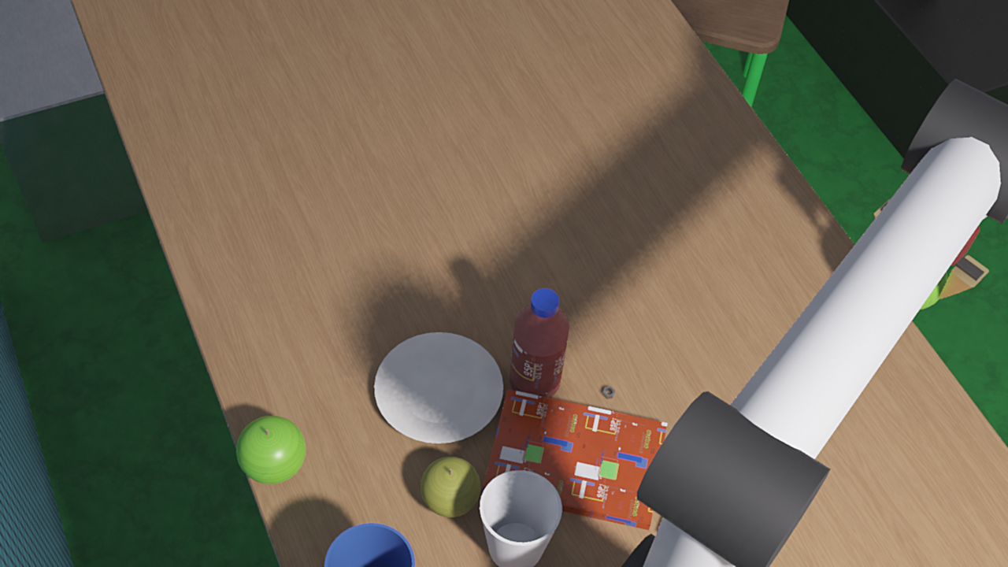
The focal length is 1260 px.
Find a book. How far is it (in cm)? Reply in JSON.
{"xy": [579, 454], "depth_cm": 141.6}
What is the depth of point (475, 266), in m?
1.580
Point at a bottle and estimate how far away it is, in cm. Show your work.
Location: (539, 346)
Edges: (514, 337), (565, 345)
Apparent size = √((565 - 514)² + (345 - 337)²) = 52 px
True size ≈ 5.7 cm
Distance = focal length × true size / apparent size = 1260 × 5.7 / 52 = 138.1 cm
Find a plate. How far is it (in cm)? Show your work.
Location: (439, 387)
Edges: (375, 387), (502, 387)
Apparent size = 502 - 375 = 127 px
True size ≈ 14.8 cm
Distance = focal length × true size / apparent size = 1260 × 14.8 / 127 = 146.8 cm
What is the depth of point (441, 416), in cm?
144.9
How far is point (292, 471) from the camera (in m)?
1.365
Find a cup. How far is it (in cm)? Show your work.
Location: (519, 517)
Edges: (482, 518), (560, 518)
Apparent size = 560 - 482 = 78 px
True size ≈ 8.4 cm
Distance = focal length × true size / apparent size = 1260 × 8.4 / 78 = 135.7 cm
